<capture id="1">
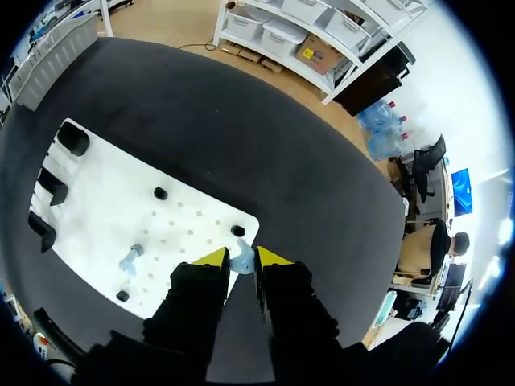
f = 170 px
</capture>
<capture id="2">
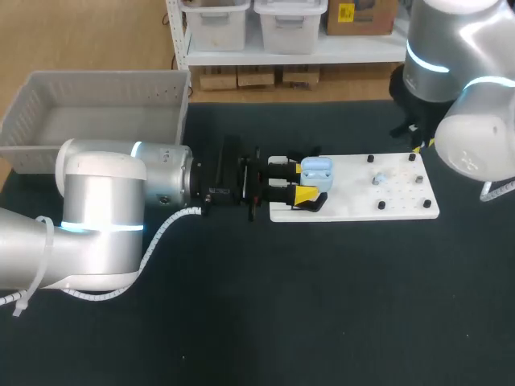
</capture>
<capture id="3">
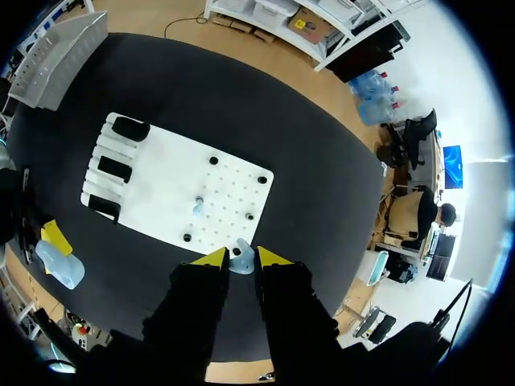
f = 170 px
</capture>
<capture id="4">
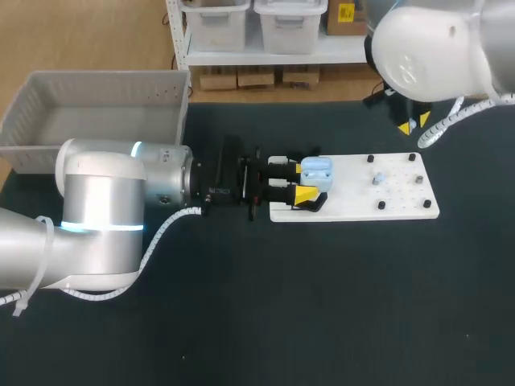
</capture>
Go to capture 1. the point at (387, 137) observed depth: 1.152 m.
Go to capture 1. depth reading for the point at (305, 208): 0.190 m.
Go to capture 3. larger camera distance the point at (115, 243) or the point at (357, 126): The point at (357, 126).
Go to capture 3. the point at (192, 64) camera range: 0.232 m.
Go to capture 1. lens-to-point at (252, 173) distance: 0.179 m.
